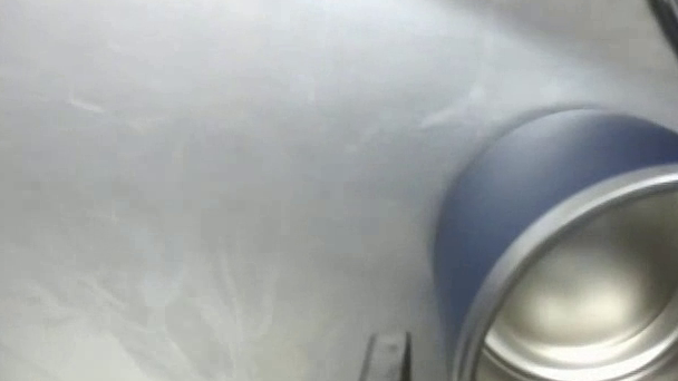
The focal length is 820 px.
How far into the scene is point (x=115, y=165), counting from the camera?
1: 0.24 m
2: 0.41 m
1
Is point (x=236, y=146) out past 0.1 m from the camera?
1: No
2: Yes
2
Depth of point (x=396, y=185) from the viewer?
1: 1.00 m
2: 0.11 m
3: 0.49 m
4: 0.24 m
4
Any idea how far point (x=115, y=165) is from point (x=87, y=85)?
0.02 m
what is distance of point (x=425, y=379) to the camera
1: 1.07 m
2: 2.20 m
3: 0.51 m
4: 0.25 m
4
